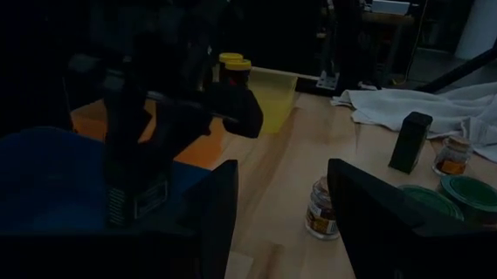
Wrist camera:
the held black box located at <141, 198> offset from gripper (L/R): 115 mm to the left
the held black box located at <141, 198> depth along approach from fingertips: 114 mm
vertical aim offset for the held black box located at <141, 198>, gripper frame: 90 mm down
